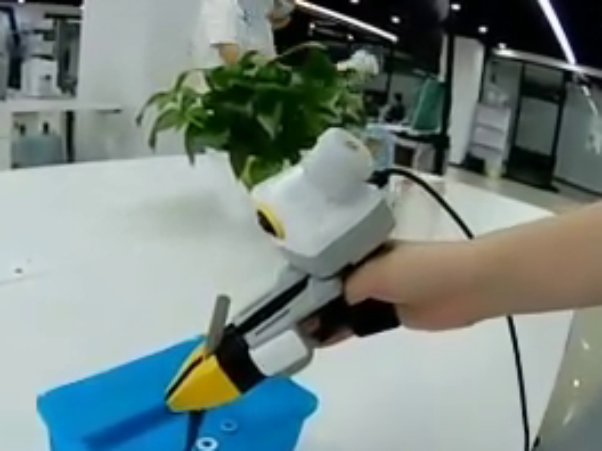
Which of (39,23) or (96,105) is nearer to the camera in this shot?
(96,105)

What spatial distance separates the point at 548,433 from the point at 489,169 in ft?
18.578

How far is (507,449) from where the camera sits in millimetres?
381

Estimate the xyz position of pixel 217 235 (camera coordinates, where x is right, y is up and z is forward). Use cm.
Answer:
(-13.6, -1.7, 78.3)

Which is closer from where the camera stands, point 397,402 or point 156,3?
point 397,402

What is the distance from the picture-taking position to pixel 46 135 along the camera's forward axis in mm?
3344

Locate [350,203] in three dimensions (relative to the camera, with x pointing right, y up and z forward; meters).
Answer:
(0.029, 0.012, 0.281)

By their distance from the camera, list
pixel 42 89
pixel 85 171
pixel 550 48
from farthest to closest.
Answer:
1. pixel 550 48
2. pixel 42 89
3. pixel 85 171

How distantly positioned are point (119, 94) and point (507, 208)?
247.1cm

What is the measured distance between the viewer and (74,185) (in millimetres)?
938

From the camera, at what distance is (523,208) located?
1.500 metres

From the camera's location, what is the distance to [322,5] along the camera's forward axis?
4958 millimetres

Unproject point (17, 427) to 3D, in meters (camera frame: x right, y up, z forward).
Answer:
(-0.206, -0.156, 0.294)

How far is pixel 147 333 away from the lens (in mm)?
465

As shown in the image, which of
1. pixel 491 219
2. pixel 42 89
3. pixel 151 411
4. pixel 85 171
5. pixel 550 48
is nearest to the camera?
pixel 151 411

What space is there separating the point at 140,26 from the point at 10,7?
2.999 m

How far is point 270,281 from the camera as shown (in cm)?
64.4

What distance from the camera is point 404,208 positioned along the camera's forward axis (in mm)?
860

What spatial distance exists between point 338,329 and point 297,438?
0.353ft

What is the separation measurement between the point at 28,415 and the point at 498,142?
5.930 meters

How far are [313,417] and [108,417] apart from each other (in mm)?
172

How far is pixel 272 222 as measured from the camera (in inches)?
11.63

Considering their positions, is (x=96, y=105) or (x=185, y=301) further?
(x=96, y=105)
